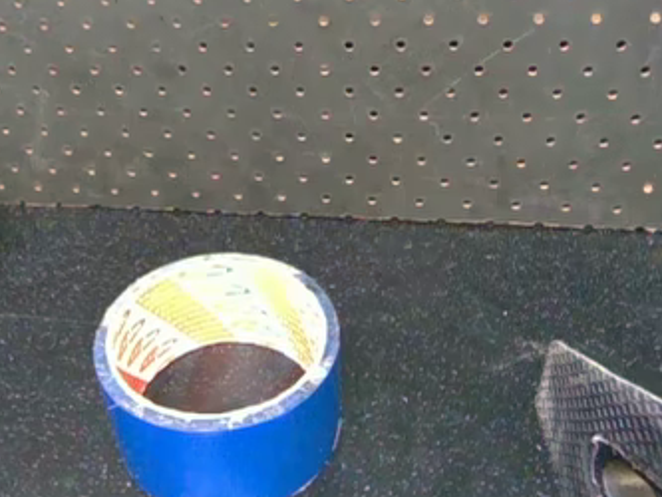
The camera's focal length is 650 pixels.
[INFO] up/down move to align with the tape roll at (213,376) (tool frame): Down 148mm.
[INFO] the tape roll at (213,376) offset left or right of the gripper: Left 19mm.
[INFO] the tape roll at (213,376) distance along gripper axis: 133mm.
